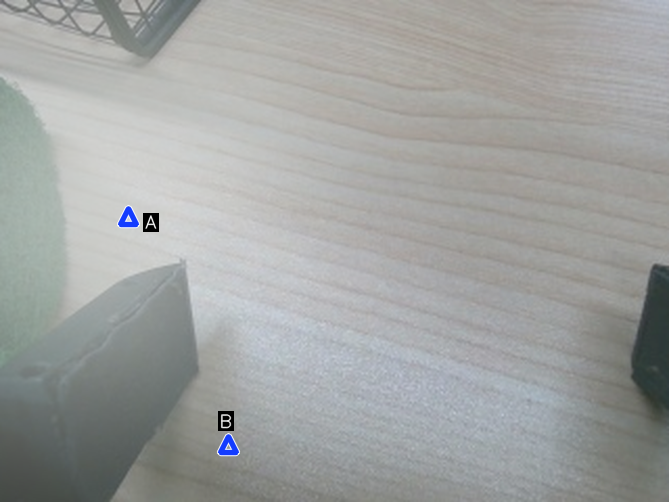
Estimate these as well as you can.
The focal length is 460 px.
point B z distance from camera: 91 millimeters
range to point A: 117 millimeters
